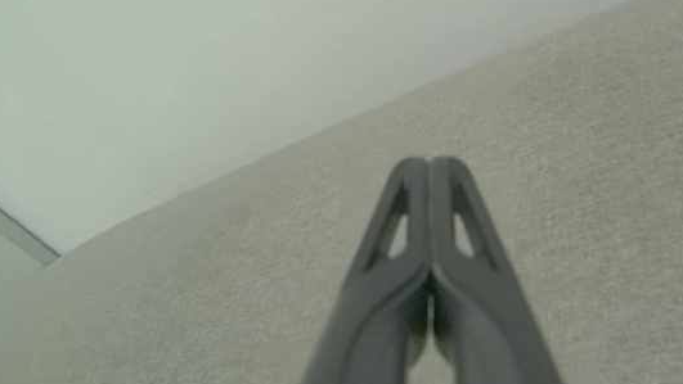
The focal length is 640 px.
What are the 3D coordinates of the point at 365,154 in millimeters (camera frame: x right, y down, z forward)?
(20, -29, 478)

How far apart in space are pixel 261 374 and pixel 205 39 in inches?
20.80

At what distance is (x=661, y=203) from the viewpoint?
10.48 inches

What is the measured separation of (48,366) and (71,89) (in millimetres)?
476

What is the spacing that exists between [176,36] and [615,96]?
1.945ft

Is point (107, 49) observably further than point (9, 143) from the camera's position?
No

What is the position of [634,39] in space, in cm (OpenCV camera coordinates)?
(18.9, -9.8, 37.8)

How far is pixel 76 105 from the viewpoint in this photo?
92.1 cm

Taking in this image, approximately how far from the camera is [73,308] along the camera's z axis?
60.9cm

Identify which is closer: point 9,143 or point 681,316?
point 681,316

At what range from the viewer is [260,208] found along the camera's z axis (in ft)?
1.71

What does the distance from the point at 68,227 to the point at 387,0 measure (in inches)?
29.04

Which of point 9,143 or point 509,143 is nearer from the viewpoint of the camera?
point 509,143

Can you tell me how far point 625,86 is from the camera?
13.53 inches

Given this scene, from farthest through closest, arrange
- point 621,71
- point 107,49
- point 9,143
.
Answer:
point 9,143 → point 107,49 → point 621,71

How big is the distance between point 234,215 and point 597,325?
354mm

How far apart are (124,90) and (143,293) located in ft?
1.41

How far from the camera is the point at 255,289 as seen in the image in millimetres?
428

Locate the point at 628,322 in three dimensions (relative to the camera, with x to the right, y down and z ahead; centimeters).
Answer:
(11.3, 5.2, 23.8)

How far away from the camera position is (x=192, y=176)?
963mm

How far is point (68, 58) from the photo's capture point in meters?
0.86

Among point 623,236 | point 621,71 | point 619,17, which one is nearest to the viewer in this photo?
point 623,236

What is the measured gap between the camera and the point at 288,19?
73.4 cm
